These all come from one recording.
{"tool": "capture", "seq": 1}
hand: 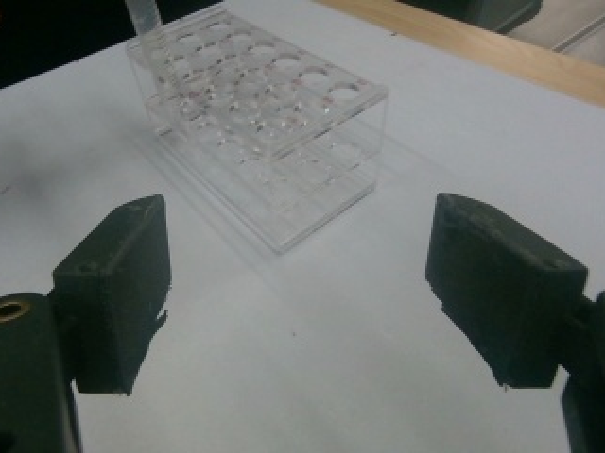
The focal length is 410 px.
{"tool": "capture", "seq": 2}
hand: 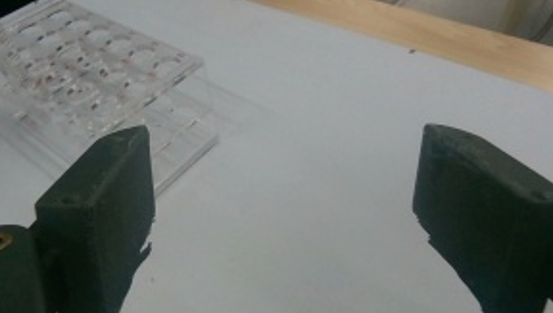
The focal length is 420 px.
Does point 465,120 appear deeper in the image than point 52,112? Yes
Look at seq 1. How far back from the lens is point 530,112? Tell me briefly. Measured from the camera, point 530,112 is 31.7 cm away.
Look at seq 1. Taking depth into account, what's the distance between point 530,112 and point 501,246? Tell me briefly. The distance of point 530,112 from point 501,246 is about 28.5 cm.
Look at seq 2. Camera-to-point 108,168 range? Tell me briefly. The camera sees point 108,168 at a depth of 7.9 cm.
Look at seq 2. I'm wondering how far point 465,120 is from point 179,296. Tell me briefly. The Euclidean distance from point 179,296 to point 465,120 measures 23.4 cm.
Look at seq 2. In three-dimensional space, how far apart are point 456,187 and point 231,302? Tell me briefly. The estimated distance from point 231,302 to point 456,187 is 16.5 cm.
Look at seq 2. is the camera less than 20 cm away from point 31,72 No
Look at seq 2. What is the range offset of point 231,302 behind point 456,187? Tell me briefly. Relative to point 456,187, point 231,302 is further back by 13.5 cm.
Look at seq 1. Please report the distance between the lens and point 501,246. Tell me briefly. From where the picture was taken, point 501,246 is about 8.0 cm away.
